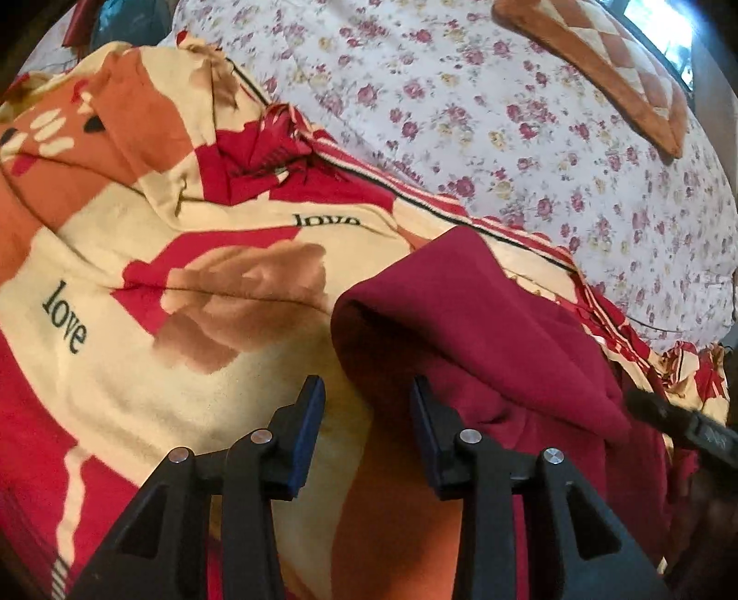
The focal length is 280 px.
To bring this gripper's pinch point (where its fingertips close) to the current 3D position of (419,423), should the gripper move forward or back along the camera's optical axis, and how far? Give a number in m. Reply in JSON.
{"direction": "back", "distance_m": 0.042}

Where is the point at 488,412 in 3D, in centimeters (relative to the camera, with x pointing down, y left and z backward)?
(4.9, -5.7, -12.0)

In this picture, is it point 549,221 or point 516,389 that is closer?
point 516,389

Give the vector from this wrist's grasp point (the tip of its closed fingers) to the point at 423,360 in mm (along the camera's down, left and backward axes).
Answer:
(-12, -24, 9)

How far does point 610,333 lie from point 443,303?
0.37 metres

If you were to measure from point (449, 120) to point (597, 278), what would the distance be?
0.996ft

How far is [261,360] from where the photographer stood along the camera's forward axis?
4.91 inches

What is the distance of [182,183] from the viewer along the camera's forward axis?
190 millimetres

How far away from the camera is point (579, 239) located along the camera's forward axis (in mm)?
303

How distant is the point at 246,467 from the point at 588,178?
456 mm

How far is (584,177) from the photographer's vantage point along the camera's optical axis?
27.4 cm

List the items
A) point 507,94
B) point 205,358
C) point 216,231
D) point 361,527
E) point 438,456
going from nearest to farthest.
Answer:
point 438,456
point 361,527
point 205,358
point 216,231
point 507,94

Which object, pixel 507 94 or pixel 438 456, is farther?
pixel 507 94

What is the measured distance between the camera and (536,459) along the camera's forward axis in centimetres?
6.4

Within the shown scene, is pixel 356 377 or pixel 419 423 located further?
pixel 356 377

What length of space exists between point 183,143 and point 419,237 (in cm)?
24.8

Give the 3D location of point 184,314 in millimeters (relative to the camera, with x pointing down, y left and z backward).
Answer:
(3, 103, -134)

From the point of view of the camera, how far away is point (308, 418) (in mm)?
89

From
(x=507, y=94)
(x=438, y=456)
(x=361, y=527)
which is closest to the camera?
(x=438, y=456)

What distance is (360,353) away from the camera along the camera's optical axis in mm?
129

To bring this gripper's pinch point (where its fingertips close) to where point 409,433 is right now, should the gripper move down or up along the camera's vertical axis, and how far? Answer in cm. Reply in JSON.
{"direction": "down", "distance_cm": 2.4}

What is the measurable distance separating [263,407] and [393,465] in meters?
0.06

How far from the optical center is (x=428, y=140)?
28.6 cm

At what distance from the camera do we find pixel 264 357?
0.13 meters

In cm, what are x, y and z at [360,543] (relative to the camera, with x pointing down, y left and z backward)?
(9.5, 0.3, -8.7)

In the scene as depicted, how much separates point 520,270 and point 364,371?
262 millimetres

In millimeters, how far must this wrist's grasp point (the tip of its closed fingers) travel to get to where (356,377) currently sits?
7
